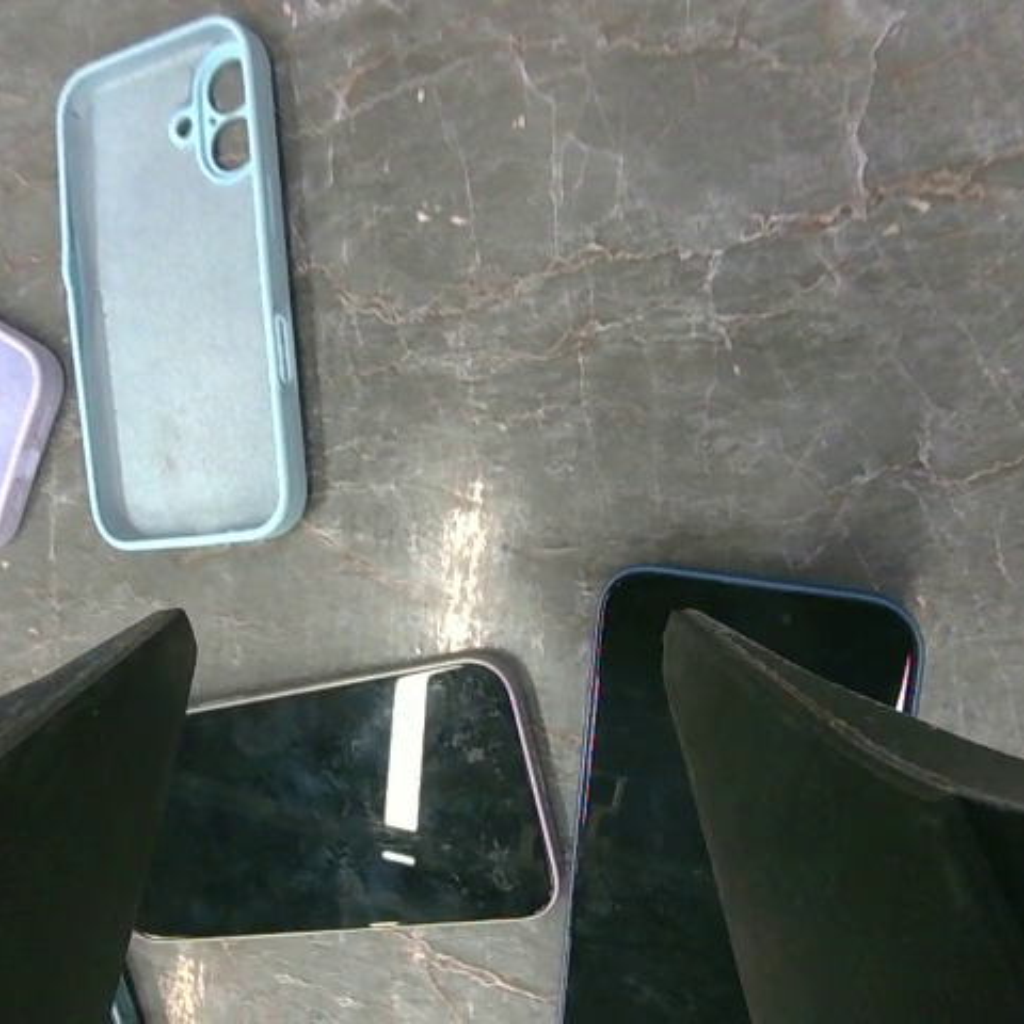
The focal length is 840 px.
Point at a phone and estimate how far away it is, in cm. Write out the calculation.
Pixel: (363, 801)
Edges: (332, 681), (348, 928)
Size in pixels = sqrt((348 - 332)^2 + (928 - 681)^2) = 248 px
Real size ≈ 7.1 cm
Depth = focal length * real size / size in pixels = 840 * 7.1 / 248 = 24.0 cm
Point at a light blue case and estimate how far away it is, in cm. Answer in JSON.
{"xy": [173, 229], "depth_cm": 25.4}
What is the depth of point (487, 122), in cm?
21.9
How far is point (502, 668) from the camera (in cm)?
21.8
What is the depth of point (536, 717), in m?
0.221
